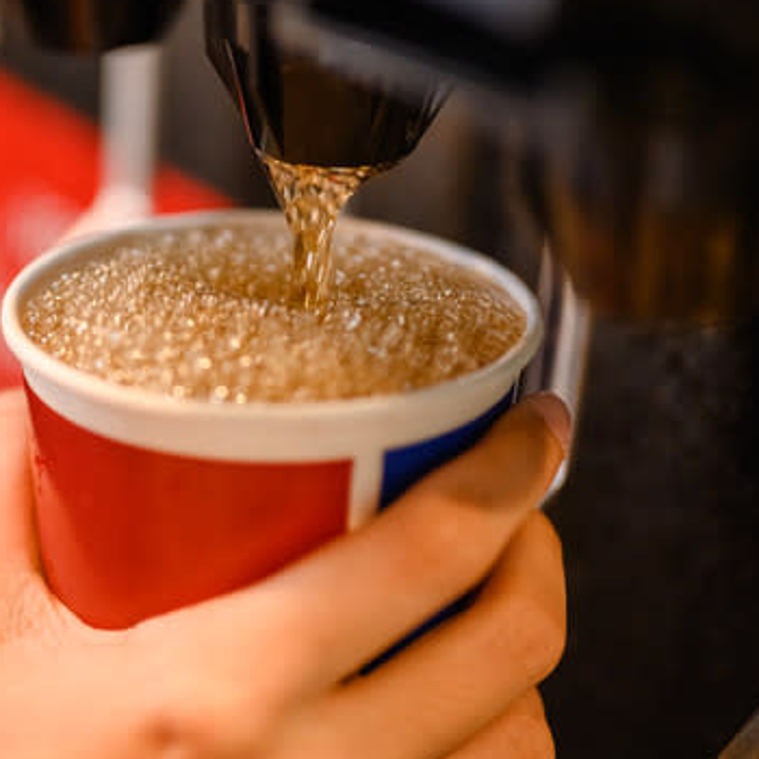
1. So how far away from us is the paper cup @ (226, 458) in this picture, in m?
0.380
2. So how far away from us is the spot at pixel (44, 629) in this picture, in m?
0.414
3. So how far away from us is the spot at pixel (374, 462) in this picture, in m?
0.382
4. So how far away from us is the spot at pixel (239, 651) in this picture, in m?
0.373
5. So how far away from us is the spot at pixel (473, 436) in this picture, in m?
0.395
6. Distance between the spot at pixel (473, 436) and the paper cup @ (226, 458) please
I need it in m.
0.046
